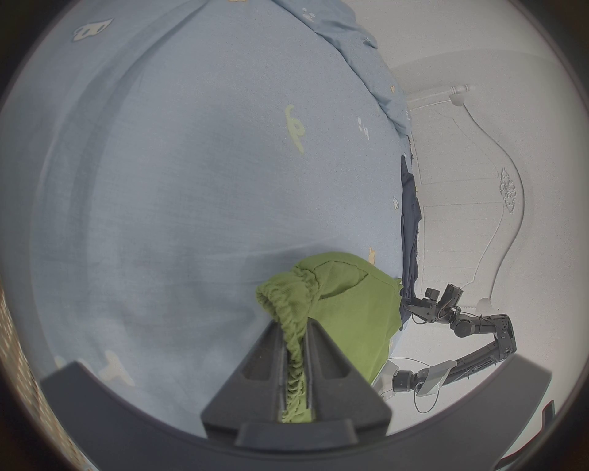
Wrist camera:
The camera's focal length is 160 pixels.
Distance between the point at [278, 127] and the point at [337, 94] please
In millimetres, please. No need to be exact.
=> 173
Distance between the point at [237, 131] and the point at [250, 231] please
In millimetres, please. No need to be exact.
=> 72
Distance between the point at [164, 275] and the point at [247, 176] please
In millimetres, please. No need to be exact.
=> 79
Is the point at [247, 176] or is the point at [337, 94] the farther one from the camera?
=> point at [337, 94]
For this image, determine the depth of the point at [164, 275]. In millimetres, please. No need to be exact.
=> 68
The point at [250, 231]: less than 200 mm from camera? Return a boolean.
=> true
